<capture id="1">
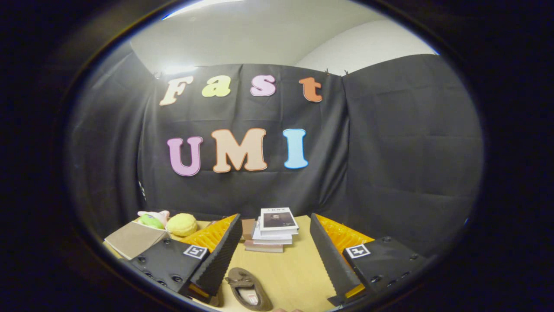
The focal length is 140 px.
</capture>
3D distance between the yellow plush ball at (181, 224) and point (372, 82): 1.481 m
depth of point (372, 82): 0.666 m
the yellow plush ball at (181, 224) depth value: 0.508 m
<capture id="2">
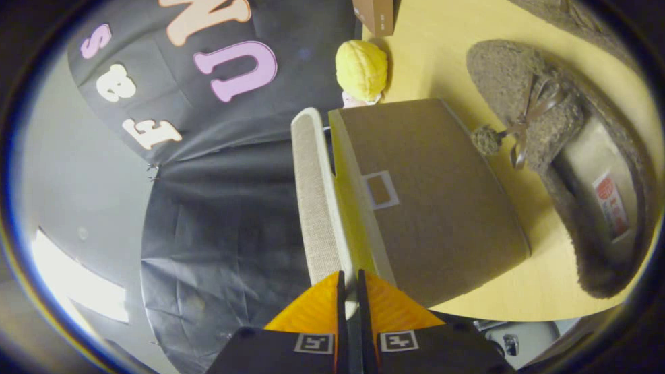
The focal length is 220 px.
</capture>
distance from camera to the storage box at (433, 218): 0.182 m
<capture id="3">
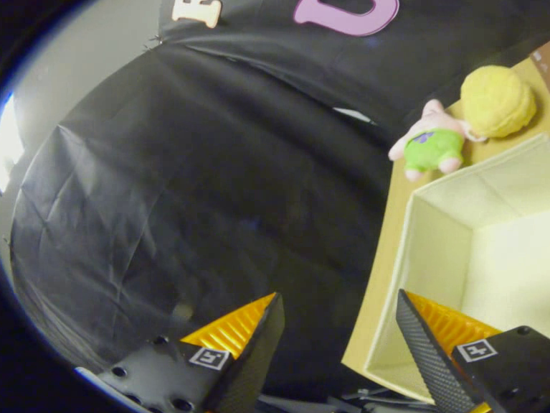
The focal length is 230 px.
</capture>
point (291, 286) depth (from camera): 0.662 m
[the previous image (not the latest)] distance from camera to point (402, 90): 0.410 m
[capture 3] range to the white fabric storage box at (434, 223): 0.257 m
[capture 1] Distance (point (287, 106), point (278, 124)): 0.165 m
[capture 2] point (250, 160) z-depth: 1.056 m
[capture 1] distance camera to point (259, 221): 0.654 m
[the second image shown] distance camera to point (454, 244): 0.169 m
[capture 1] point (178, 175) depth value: 0.859 m
